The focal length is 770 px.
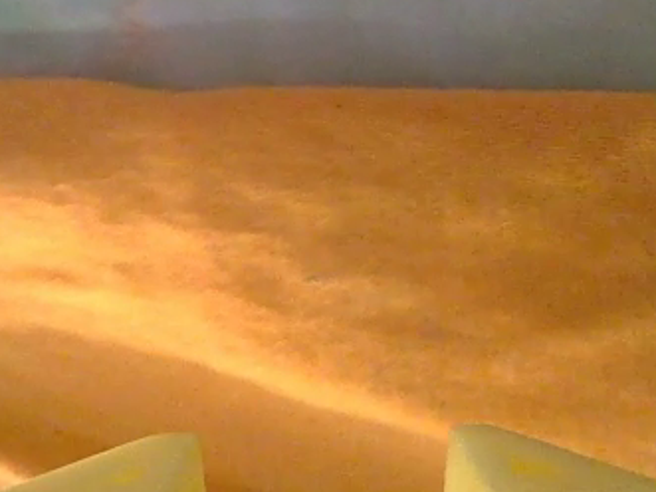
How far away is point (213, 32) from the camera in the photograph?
12.5cm

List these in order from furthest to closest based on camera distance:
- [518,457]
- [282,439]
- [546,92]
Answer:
[282,439]
[546,92]
[518,457]

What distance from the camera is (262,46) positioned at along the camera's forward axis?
4.81 inches

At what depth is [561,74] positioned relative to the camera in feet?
0.34

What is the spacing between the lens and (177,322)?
0.454 ft

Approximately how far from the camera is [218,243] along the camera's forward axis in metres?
0.13

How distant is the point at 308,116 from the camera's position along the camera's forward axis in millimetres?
117

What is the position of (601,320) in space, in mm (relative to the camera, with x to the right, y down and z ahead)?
(38, 10, 109)

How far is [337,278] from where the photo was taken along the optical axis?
121 mm

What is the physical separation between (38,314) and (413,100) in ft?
0.31

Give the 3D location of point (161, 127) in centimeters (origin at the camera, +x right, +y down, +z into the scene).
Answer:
(-2.8, -2.0, 12.8)

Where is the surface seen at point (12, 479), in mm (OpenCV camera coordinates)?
(-73, 53, 182)

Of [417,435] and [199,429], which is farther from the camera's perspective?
[199,429]

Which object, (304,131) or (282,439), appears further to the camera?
(282,439)

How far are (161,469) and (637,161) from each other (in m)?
0.07

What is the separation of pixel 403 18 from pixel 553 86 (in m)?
0.02

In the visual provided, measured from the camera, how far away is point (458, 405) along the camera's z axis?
0.12 metres

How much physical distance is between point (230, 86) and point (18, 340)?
8.2 centimetres

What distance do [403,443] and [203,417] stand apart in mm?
43

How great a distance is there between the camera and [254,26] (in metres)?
0.12

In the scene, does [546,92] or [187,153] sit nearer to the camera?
[546,92]

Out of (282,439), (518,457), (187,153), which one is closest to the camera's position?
(518,457)

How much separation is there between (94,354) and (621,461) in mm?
102
